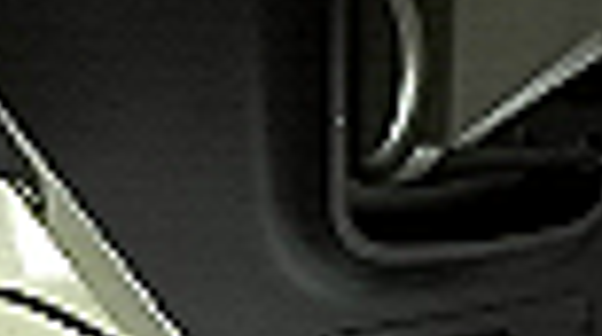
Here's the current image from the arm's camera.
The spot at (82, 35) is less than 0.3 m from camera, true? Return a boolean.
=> False
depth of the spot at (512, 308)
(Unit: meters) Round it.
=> 0.49
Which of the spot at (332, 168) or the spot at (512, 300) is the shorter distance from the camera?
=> spot at (332, 168)
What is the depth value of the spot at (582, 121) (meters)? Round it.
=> 0.31
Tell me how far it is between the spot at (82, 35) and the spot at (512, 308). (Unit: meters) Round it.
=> 0.33
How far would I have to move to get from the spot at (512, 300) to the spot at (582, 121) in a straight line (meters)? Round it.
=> 0.22
